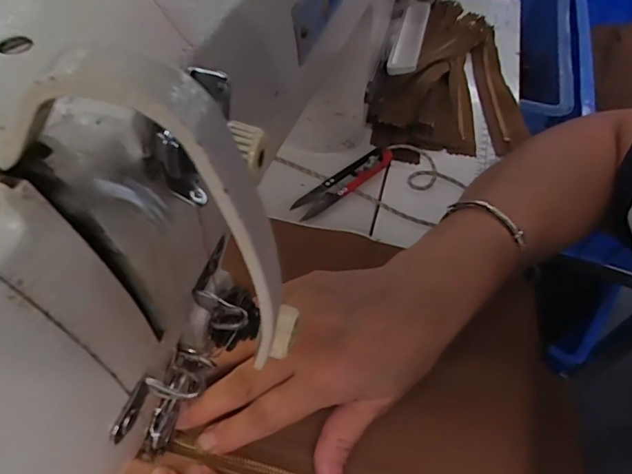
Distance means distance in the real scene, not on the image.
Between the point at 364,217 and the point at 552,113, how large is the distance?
349 mm

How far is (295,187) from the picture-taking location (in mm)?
389

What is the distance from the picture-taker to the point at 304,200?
1.224 ft

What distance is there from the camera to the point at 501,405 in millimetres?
285

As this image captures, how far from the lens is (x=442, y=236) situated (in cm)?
28.9

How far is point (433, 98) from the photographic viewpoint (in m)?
0.444

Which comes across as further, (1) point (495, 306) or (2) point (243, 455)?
(1) point (495, 306)

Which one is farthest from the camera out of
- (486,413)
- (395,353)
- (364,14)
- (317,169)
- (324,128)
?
(317,169)

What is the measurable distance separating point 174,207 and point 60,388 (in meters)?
0.049

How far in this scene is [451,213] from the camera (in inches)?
12.34

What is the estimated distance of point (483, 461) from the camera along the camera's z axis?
260 millimetres

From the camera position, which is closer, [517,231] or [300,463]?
[300,463]

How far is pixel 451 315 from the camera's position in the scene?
258 millimetres

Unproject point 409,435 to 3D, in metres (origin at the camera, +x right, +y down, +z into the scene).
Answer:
(0.053, 0.112, 0.264)

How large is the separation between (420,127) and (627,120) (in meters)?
0.153

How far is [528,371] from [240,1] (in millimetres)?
288

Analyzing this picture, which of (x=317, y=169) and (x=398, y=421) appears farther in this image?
(x=317, y=169)

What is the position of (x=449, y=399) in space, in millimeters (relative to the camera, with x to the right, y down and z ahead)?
(79, 95, 274)

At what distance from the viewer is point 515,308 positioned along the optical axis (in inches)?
12.52

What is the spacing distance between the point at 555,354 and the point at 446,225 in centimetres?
56.7

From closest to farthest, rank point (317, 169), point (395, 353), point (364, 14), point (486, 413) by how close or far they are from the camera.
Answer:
point (395, 353)
point (486, 413)
point (364, 14)
point (317, 169)

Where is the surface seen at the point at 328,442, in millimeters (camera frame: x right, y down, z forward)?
(7, 111, 251)

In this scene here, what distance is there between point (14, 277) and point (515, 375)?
0.300m
